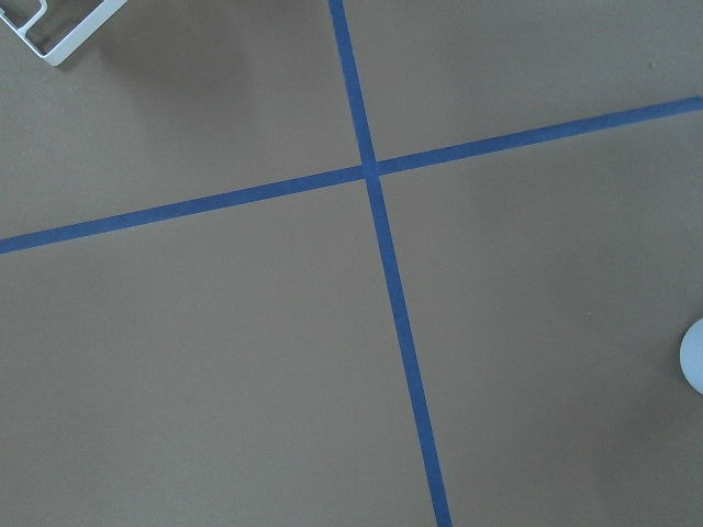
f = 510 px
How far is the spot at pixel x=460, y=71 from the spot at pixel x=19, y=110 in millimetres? 314 millimeters.
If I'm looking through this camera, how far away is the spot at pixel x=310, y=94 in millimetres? 358 millimeters.
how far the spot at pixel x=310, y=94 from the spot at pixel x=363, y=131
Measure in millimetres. 45 millimeters.
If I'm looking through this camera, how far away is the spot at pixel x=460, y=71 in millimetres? 356 millimeters.
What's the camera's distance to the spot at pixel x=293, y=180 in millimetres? 356 millimeters.
